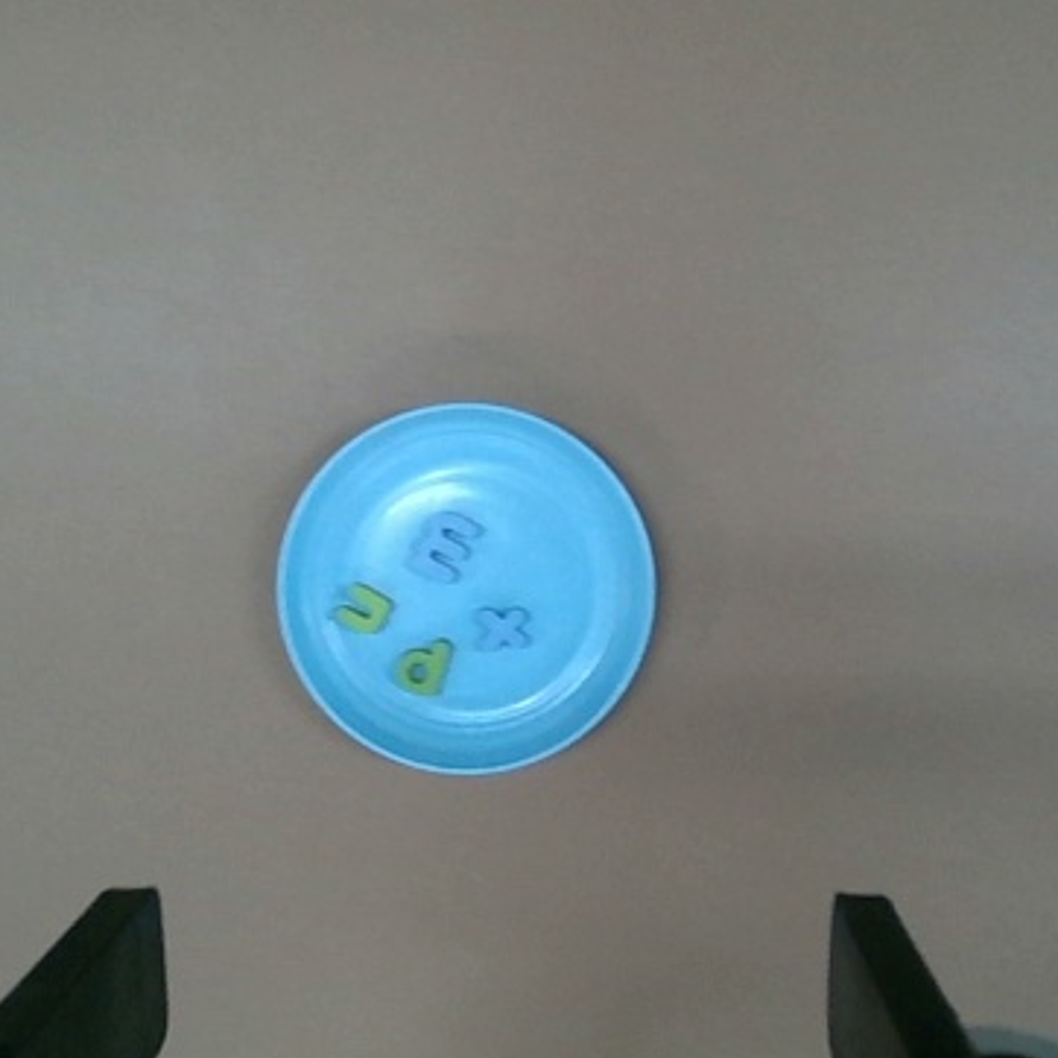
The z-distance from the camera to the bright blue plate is 0.614 metres.
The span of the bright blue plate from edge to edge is 0.201 metres.
